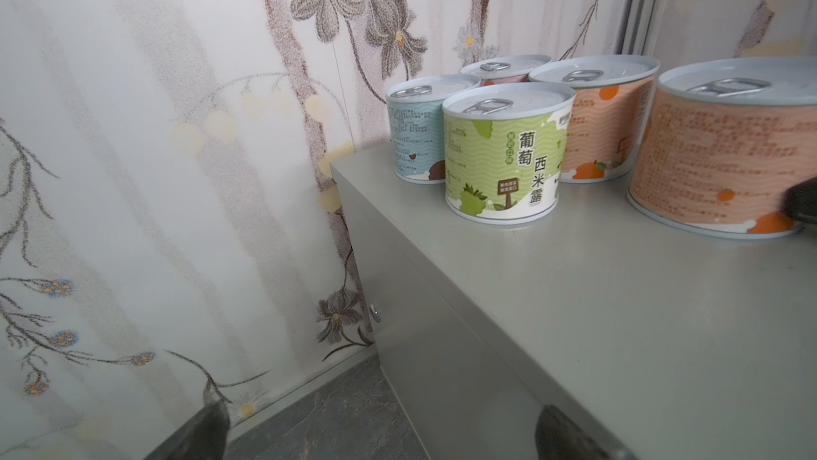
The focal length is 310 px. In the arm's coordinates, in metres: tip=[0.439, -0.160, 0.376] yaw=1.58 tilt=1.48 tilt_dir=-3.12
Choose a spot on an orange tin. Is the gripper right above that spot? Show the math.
Orange tin: at (728, 150)
Going straight down, the gripper lands at: (385, 451)
Gap right in the picture ≈ 0.164 m
Gap up in the picture ≈ 0.081 m
Picture right, in the arm's axes = (cos(yaw), sin(yaw)) = (cos(1.58), sin(1.58)) = (-0.009, 1.000)
Picture up, in the arm's axes = (-sin(yaw), cos(yaw)) = (-1.000, -0.009)
Move = gap right × picture right + gap up × picture up = 0.164 × (-0.009, 1.000) + 0.081 × (-1.000, -0.009) = (-0.082, 0.163) m
Target = tip + move = (0.439, -0.160) + (-0.082, 0.163) = (0.357, 0.003) m
Length of the move = √((-0.082)² + 0.163²) = 0.182 m
Lined up (within 0.02 m)? 0.182 ≥ 0.02, so no
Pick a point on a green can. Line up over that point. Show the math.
Green can: at (504, 123)
Going straight down, the gripper lands at: (385, 451)
Gap right in the picture ≈ 0.076 m
Gap up in the picture ≈ 0.114 m
Picture right, in the arm's axes = (cos(yaw), sin(yaw)) = (cos(1.58), sin(1.58)) = (-0.009, 1.000)
Picture up, in the arm's axes = (-sin(yaw), cos(yaw)) = (-1.000, -0.009)
Move = gap right × picture right + gap up × picture up = 0.076 × (-0.009, 1.000) + 0.114 × (-1.000, -0.009) = (-0.115, 0.075) m
Target = tip + move = (0.439, -0.160) + (-0.115, 0.075) = (0.324, -0.085) m
Length of the move = √((-0.115)² + 0.075²) = 0.137 m
Lined up before moving (within 0.02 m)? 0.137 ≥ 0.02, so no
